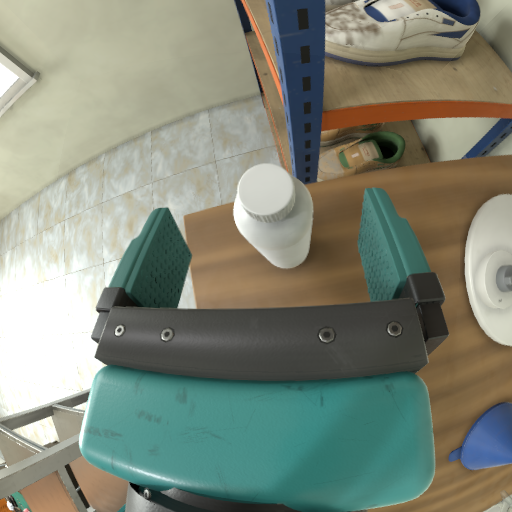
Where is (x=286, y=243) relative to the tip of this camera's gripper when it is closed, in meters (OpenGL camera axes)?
(0.012, -0.008, -0.022)

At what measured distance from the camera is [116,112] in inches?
47.20

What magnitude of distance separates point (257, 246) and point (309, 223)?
0.04m

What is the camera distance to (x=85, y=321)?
1.36 m

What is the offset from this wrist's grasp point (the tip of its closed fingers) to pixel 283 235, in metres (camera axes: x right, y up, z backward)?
(0.010, -0.004, -0.014)

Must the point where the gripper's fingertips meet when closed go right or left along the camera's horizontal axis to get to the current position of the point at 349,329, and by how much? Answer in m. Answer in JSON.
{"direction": "right", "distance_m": 0.018}

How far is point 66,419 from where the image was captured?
0.59 metres

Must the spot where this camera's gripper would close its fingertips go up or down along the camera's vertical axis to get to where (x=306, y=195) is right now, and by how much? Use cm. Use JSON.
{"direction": "up", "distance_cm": 1.9}

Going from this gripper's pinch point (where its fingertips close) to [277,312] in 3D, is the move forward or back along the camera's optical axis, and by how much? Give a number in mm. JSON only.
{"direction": "back", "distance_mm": 63}

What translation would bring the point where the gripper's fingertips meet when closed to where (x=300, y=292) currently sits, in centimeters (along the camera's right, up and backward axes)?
(4.4, -5.7, -15.5)

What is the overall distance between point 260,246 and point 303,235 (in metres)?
0.03

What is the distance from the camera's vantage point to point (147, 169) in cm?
141.3

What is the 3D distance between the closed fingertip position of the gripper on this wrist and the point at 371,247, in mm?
52

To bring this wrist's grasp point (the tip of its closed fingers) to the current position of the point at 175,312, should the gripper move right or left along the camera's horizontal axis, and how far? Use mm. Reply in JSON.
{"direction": "left", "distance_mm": 29}

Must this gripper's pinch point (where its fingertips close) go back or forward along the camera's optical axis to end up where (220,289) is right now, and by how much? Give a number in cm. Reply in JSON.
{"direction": "forward", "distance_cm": 17.2}

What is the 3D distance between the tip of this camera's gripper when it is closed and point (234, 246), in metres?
0.18

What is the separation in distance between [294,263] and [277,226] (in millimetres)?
115

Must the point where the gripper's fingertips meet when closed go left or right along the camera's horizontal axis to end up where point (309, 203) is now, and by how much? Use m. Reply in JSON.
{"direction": "right", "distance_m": 0.026}

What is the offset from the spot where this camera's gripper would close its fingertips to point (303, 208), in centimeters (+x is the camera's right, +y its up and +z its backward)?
(2.1, 1.1, -1.3)

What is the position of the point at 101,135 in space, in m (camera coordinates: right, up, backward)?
(-0.993, 0.775, -1.340)
